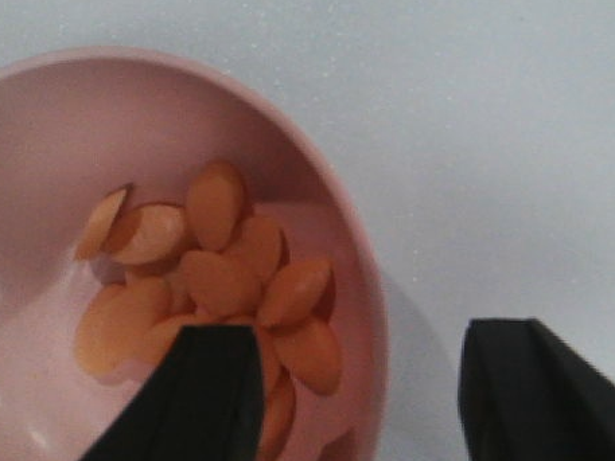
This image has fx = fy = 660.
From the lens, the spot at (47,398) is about 0.20 m away.
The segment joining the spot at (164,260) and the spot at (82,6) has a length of 0.09 m.
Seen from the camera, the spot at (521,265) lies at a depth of 0.19 m.
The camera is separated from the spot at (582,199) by 0.19 m.
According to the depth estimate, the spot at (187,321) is 0.20 m from the camera.
